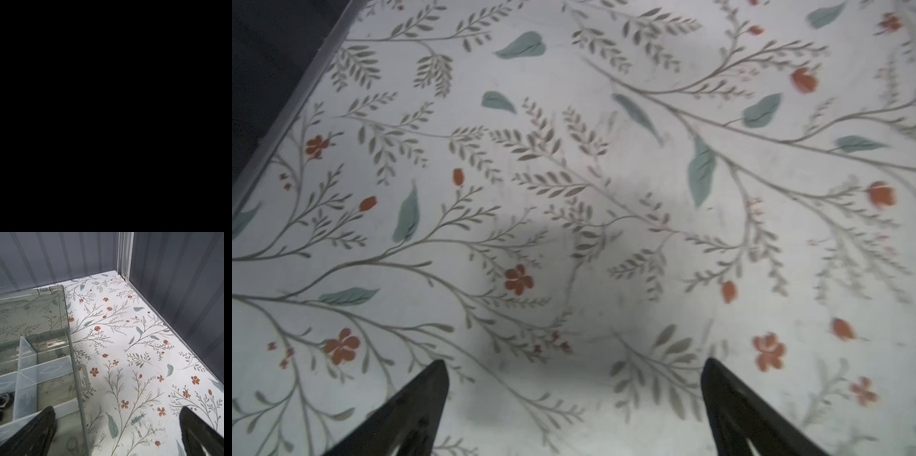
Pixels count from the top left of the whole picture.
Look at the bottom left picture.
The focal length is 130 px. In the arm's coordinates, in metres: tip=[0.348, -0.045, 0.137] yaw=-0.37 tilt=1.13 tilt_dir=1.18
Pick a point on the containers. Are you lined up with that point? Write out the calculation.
Containers: pixel (49, 368)
Spot straight below the gripper: (112, 430)
Offset right in the picture ≈ -0.104 m
Offset up in the picture ≈ 0.075 m
Picture right, in the arm's axes = (cos(yaw), sin(yaw)) = (cos(-0.37), sin(-0.37)) = (0.932, -0.362)
Picture up, in the arm's axes = (-sin(yaw), cos(yaw)) = (0.362, 0.932)
Move = offset right · picture right + offset up · picture up = -0.104 · (0.932, -0.362) + 0.075 · (0.362, 0.932) = (-0.070, 0.108) m
New position = tip + move = (0.348, -0.045) + (-0.070, 0.108) = (0.278, 0.063) m
Distance to move = √((-0.070)² + 0.108²) = 0.129 m
Lined up (within 0.02 m)? 0.129 ≥ 0.02, so no
